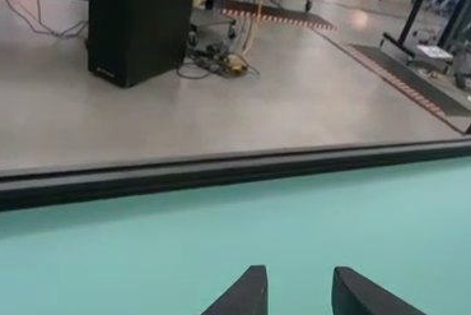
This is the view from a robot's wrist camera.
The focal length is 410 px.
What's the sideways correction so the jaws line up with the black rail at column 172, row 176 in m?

Left 0.076 m.

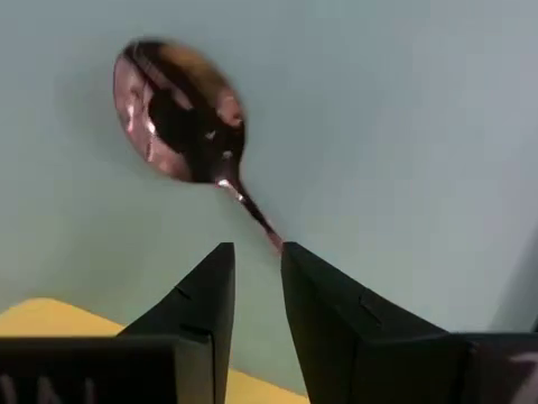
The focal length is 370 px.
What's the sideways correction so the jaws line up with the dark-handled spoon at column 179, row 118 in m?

Left 0.029 m.

